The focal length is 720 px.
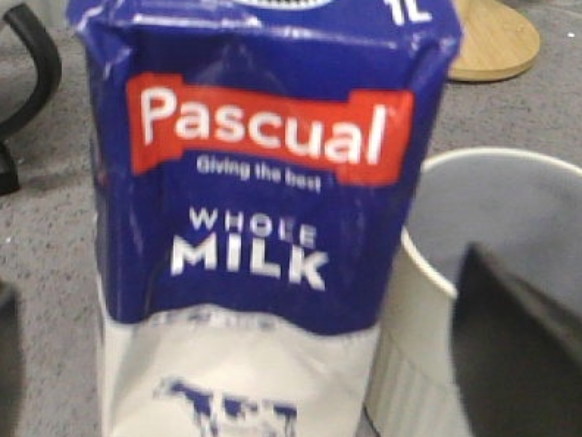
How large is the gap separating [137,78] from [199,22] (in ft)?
0.051

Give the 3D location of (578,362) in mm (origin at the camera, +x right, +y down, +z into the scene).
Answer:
(32, 16, 85)

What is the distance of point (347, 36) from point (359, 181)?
0.032m

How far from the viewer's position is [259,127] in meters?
0.135

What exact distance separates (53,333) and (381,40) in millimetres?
229

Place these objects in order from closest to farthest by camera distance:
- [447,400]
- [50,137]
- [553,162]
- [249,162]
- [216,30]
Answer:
[216,30] → [249,162] → [447,400] → [553,162] → [50,137]

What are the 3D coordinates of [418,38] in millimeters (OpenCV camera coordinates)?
(22, -31, 125)

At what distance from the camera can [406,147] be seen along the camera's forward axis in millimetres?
140

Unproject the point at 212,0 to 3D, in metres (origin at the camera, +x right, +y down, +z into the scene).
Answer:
(-0.014, -0.038, 0.122)

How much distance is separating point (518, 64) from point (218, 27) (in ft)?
1.330

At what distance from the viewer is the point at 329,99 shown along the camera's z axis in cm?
13.1

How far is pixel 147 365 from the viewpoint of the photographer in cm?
18.2

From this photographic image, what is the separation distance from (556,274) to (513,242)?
0.058 feet

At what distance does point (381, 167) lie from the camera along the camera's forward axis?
0.465 feet

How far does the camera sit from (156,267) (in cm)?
15.9

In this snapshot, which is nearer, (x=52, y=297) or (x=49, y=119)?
(x=52, y=297)

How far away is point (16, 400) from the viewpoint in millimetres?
105

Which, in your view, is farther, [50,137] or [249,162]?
[50,137]

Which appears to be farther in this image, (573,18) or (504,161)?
(573,18)

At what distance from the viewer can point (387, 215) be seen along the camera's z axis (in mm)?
152

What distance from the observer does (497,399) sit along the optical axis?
0.335 ft

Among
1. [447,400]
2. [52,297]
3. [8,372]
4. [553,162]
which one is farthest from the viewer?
[52,297]

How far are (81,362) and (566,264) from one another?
188 millimetres
